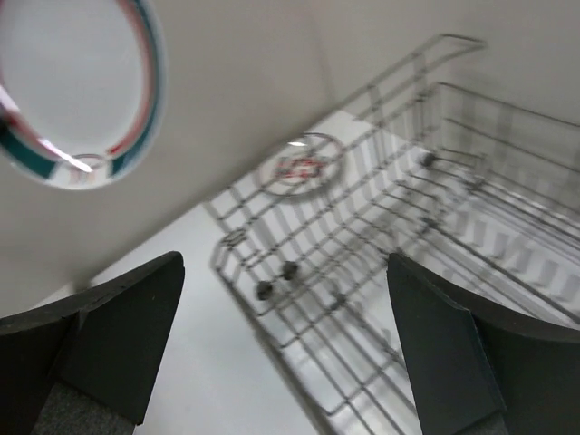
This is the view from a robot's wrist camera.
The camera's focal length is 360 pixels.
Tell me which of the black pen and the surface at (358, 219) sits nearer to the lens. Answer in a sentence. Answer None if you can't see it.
None

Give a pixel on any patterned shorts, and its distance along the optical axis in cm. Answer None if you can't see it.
None

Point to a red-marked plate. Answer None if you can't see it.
(303, 165)

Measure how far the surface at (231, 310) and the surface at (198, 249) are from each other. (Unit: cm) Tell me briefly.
Best guess: 17.0 centimetres.

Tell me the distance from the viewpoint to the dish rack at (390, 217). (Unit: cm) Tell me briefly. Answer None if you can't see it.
Estimated at 62.7 centimetres.

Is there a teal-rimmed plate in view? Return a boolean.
True

